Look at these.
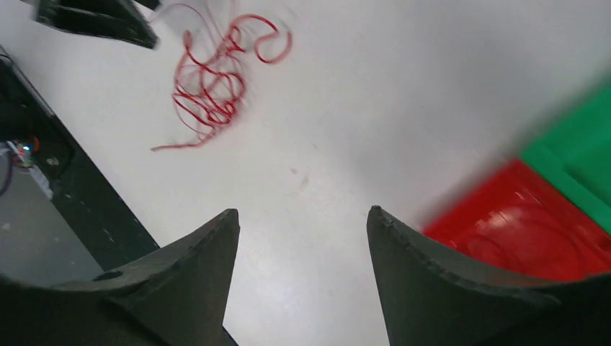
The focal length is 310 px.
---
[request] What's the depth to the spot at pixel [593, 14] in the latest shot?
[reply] 217 mm.
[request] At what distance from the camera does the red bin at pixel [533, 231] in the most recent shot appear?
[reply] 236 mm.
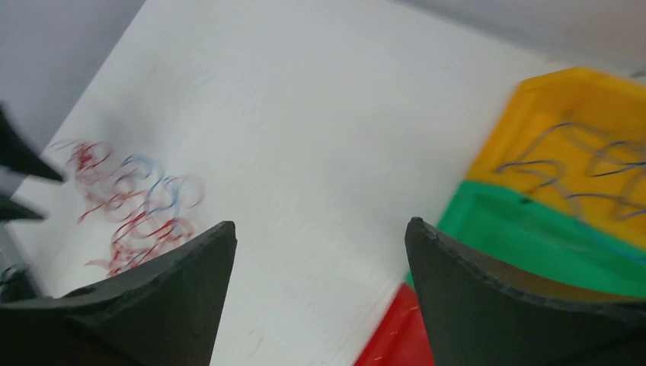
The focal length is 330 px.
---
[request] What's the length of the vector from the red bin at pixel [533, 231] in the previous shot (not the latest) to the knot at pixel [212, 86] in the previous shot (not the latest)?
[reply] 328 mm.
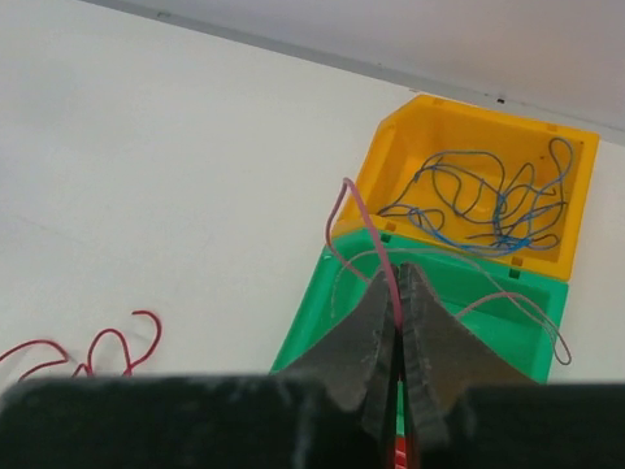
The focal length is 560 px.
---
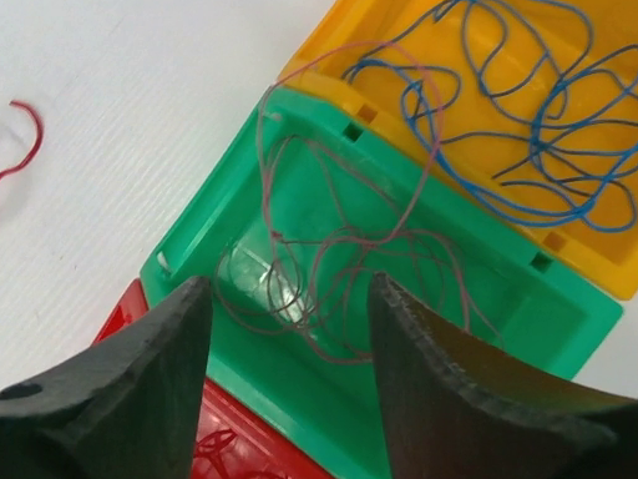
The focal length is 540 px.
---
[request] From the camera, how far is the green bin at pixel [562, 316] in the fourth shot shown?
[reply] 225 mm.
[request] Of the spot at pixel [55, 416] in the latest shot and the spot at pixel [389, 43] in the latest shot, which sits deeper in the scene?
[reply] The spot at pixel [389, 43] in the latest shot.
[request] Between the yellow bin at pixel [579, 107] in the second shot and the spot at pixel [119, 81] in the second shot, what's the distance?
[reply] 724 mm.
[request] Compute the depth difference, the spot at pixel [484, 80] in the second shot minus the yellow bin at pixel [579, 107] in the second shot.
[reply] 69 mm.
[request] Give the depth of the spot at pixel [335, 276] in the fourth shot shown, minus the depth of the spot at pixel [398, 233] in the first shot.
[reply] 189 mm.
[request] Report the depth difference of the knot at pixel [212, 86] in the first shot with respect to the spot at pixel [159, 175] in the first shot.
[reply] -58 mm.
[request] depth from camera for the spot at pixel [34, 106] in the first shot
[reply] 457 mm.
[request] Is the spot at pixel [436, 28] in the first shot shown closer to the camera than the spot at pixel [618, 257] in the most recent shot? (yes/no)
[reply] No.
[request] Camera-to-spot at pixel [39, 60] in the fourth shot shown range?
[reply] 319 mm.
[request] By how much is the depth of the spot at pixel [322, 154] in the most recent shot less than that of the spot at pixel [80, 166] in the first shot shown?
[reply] 164 mm.
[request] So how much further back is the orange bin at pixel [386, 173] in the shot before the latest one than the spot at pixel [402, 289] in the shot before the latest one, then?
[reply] 339 mm.
